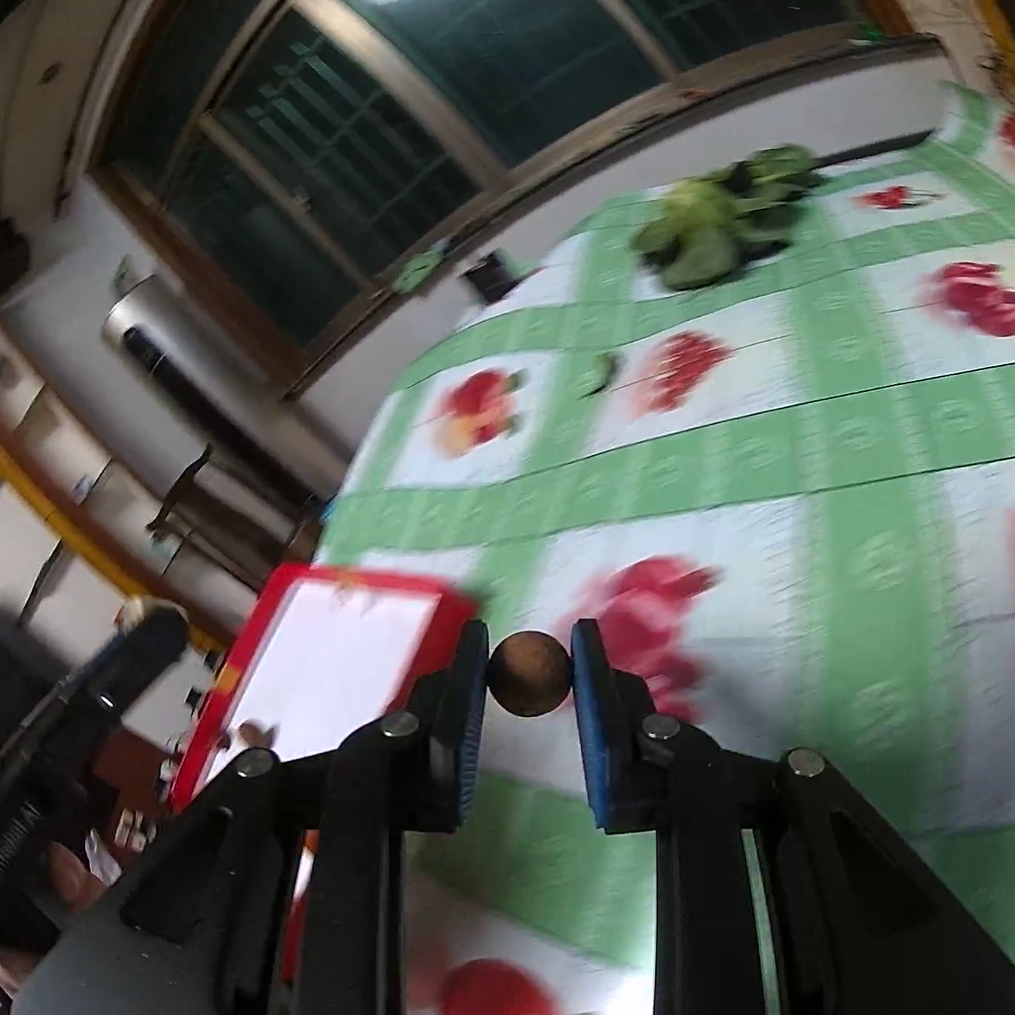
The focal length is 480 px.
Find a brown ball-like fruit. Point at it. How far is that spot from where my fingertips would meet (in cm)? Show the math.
Where the fingertips would meet: pixel (529, 647), depth ≈ 12.9 cm
Brown ball-like fruit: pixel (528, 667), depth ≈ 11.6 cm
Forward = object depth - fingertip depth = 11.6 - 12.9 = -1.3 cm
Right of the fingertips ≈ 0.0 cm
Down from the fingertips ≈ 0.2 cm
Distance = √(forward² + right² + down²) = √((-1.3)² + 0.0² + 0.2²) = 1.3 cm
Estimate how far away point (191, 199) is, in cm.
132.0
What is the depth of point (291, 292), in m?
1.67
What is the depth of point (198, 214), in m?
1.39
